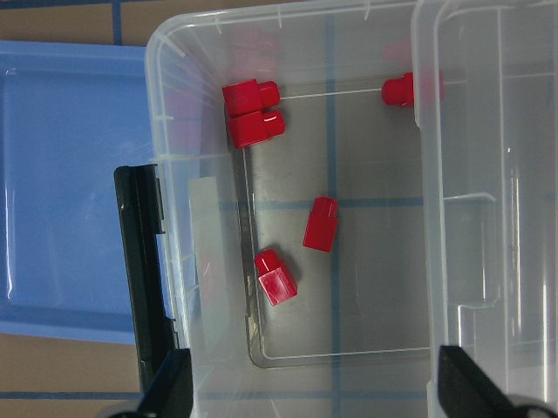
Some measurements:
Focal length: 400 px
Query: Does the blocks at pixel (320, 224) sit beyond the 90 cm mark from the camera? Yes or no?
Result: No
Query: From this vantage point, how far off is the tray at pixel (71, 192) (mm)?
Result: 477 mm
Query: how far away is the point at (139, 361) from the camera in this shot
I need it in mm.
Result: 309 mm
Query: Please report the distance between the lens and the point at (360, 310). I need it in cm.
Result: 47.8 cm
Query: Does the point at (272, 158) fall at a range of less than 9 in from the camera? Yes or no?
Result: No
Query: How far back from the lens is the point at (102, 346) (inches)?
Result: 19.5 in
